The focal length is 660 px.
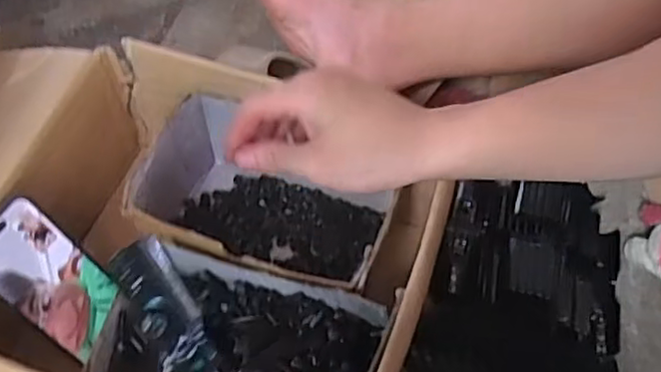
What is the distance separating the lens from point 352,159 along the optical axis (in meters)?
0.405

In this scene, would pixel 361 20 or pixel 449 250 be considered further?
pixel 361 20

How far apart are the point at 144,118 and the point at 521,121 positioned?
0.403 metres

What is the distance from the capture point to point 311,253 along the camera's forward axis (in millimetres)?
616

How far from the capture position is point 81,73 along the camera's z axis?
0.575 m

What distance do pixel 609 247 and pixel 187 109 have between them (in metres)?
0.431

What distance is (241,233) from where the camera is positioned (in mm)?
625

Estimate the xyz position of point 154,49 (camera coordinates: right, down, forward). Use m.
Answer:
(-0.157, -0.121, 0.598)

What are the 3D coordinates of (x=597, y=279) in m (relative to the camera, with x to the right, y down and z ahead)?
(0.252, 0.089, 0.616)

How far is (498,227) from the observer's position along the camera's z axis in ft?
1.947

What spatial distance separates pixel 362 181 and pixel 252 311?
0.503 feet

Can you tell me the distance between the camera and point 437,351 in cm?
54.2

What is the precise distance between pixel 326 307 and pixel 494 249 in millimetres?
171

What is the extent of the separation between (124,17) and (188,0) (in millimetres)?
81

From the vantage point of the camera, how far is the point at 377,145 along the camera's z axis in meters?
0.403

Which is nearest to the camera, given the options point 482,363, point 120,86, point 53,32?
point 482,363

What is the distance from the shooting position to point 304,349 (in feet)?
1.552

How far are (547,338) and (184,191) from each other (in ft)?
1.187

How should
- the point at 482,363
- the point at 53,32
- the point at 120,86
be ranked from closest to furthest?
the point at 482,363, the point at 120,86, the point at 53,32

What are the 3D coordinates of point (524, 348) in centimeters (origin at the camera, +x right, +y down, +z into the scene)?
(16.7, 14.0, 55.8)

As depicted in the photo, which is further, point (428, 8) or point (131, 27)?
point (131, 27)

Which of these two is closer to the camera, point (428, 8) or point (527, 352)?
point (527, 352)

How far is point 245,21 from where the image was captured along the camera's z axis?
836 mm
